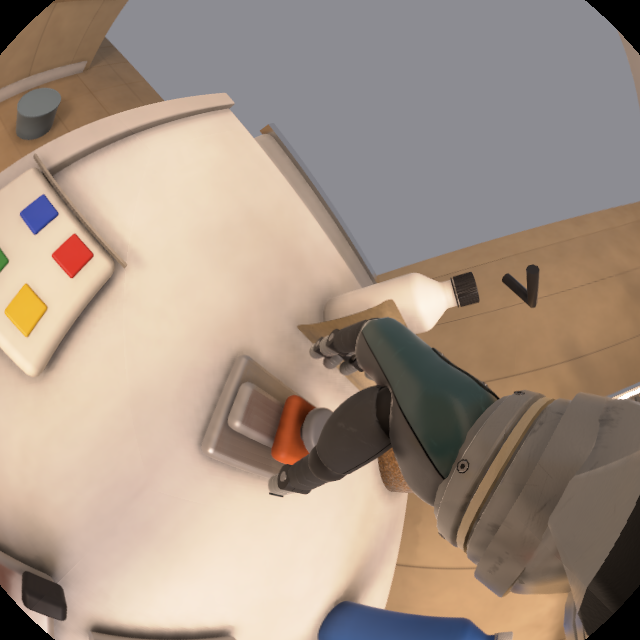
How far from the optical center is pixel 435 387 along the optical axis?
7.6 cm

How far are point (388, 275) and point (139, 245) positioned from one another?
134.0 centimetres

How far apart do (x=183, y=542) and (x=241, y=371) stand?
164 millimetres

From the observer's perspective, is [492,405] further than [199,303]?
No

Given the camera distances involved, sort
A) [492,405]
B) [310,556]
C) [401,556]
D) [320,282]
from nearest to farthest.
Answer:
[492,405]
[310,556]
[320,282]
[401,556]

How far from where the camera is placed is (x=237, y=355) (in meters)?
0.23

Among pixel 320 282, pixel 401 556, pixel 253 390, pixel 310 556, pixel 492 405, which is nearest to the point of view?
pixel 492 405

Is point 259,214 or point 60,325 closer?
point 60,325

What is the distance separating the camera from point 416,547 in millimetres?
471

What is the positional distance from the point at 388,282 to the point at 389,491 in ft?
1.42

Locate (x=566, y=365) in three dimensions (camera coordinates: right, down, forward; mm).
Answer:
(805, 149, 525)

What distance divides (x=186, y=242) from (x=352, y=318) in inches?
7.21

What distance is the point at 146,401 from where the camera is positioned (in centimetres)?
14.5

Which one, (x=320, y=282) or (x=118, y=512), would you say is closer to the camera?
(x=118, y=512)

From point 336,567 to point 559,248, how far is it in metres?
1.40

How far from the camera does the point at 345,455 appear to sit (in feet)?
0.31

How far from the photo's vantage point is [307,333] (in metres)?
0.30

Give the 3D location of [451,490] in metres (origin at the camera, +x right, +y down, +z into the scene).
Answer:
(0.035, 0.046, 0.050)

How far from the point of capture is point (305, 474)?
0.11 metres

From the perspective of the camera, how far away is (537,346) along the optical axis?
63.6 cm

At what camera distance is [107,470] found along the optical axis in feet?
0.34

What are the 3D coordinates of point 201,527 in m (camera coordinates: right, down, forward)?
(-0.098, 0.172, 0.140)

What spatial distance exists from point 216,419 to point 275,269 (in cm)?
19.4
